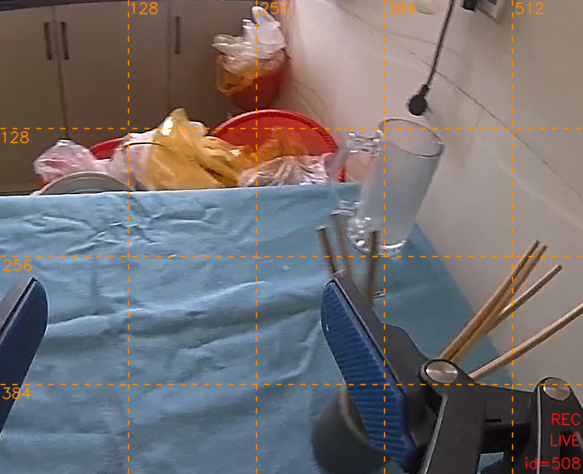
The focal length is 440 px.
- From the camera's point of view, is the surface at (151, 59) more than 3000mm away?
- Nope
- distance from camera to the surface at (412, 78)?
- 724mm
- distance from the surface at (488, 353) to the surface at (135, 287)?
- 403mm
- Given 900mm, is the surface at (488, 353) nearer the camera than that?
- Yep
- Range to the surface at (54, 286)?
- 400mm
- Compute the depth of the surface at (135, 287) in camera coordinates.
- 430mm
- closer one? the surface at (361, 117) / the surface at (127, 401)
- The surface at (127, 401)
